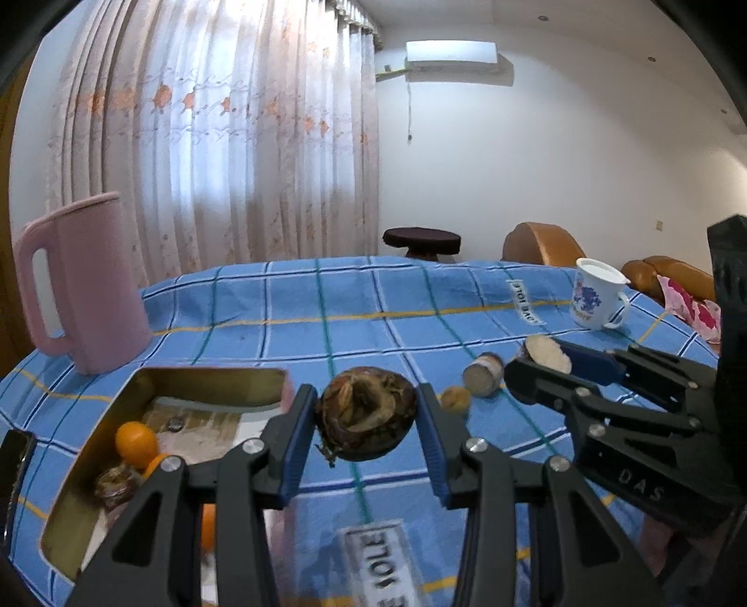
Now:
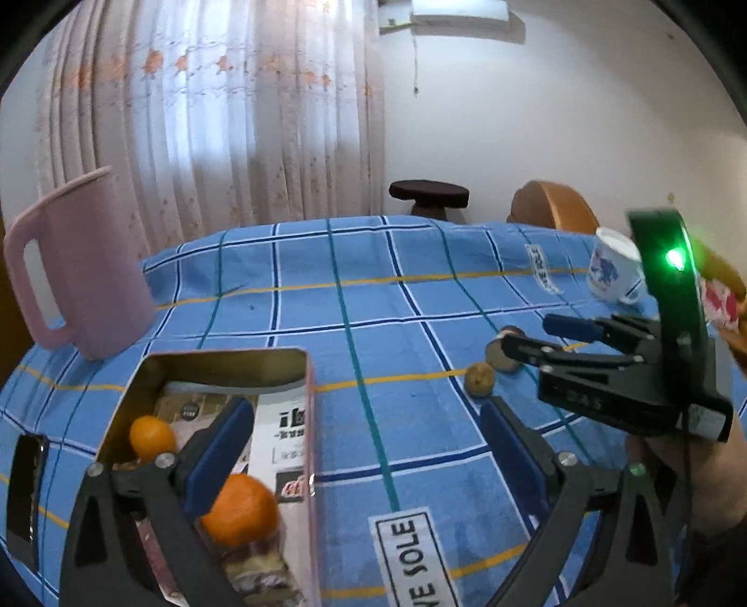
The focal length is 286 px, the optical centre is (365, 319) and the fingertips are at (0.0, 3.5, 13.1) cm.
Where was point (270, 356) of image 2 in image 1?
[256, 376]
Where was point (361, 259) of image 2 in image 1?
[347, 296]
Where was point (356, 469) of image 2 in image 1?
[330, 482]
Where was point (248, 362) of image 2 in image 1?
[236, 380]
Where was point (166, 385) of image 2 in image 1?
[155, 400]
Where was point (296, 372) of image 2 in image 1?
[277, 392]
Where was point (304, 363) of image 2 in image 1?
[285, 383]
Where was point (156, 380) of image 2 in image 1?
[146, 395]
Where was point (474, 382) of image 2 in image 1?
[449, 404]
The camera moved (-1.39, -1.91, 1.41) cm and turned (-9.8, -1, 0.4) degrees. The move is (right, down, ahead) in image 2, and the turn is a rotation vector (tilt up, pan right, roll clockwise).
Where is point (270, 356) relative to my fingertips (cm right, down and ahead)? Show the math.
In image 1: (256, 376)
Lens distortion: small
Corrected for the turn = (256, 376) rotated by (9.8, 1, -0.4) degrees = (264, 327)
Shift in y = 327 - 356 = -29 px
Pixels from centre = 327 - 319 = 8 px
Depth = (focal length × move down - pixels from centre × move ahead) / shift = (286 × (-1.91) - 8 × 1.41) / (-29) = (-546.26 - 11.28) / (-29) = -557.54 / (-29) = 19.2 cm
Right of the camera ≈ -6.7 cm
Down from the camera ≈ 2.6 cm
From the fingertips = (right, down, depth) - fingertips = (-6.7, 2.6, 19.2) - (0.0, 3.5, 13.1) = (-6.7, -0.9, 6.1) cm
If I closed now, would that point be between the fingertips? no
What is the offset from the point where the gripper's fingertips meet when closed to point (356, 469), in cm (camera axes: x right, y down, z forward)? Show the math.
In image 1: (330, 482)
Lens distortion: too large to triangulate
Estimated depth ≈ 16.7 cm
Right of the camera ≈ -0.6 cm
Down from the camera ≈ 9.7 cm
From the fingertips = (right, down, depth) - fingertips = (-0.6, 9.7, 16.7) - (0.0, 3.5, 13.1) = (-0.6, 6.2, 3.6) cm
If I closed now, would that point be between the fingertips? no
